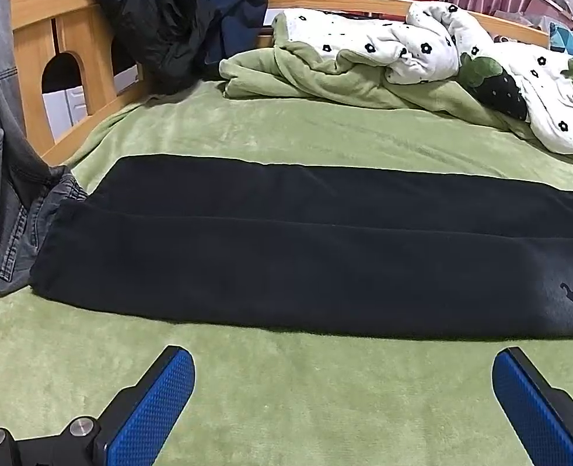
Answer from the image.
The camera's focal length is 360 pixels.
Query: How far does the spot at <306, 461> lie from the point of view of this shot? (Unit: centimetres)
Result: Roughly 24.0 centimetres from the viewpoint.
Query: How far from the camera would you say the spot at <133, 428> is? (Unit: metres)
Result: That's 0.074 metres.
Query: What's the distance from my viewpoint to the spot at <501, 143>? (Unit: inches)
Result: Somewhere near 26.8 inches.
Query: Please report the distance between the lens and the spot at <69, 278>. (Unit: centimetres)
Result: Roughly 38.4 centimetres from the viewpoint.
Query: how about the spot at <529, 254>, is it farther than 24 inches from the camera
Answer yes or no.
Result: No
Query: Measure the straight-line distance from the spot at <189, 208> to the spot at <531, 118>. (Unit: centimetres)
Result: Roughly 75.9 centimetres.
